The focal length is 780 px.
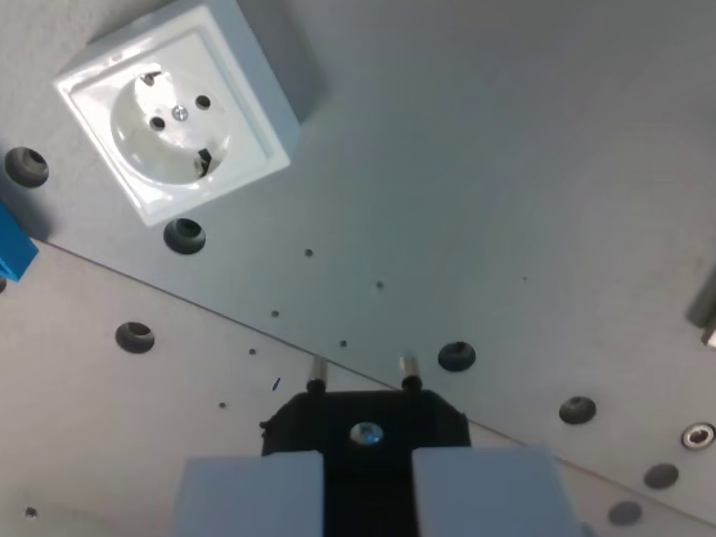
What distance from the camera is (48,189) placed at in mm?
331

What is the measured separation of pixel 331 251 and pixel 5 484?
21.6 cm

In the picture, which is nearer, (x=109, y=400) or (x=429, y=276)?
(x=429, y=276)

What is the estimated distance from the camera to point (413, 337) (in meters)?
0.369

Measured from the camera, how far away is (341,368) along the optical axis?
0.377m

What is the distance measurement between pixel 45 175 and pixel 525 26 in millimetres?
202

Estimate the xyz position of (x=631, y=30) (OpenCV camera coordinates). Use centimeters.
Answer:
(10.5, -9.1, 30.6)

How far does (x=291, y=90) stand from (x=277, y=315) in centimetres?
10.5

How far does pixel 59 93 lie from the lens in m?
0.265

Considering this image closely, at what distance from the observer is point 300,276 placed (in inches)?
13.89

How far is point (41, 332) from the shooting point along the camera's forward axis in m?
0.364

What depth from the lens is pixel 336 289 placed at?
1.169ft

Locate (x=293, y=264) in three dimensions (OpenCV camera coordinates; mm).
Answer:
(-29, -2, 350)

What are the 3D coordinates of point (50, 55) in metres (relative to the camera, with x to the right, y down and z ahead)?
(-0.118, -0.082, 0.305)

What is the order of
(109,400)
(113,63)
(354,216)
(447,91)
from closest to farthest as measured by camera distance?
(113,63) < (447,91) < (354,216) < (109,400)

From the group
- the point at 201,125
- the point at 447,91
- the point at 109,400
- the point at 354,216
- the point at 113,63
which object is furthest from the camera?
the point at 109,400

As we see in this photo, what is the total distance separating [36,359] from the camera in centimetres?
37.1

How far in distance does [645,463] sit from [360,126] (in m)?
0.232

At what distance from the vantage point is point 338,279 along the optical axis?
0.354m

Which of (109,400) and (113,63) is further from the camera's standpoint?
(109,400)

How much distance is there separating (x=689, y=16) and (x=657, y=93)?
3.0cm

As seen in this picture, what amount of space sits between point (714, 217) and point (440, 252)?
117 millimetres

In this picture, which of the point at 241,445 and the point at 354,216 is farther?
the point at 241,445
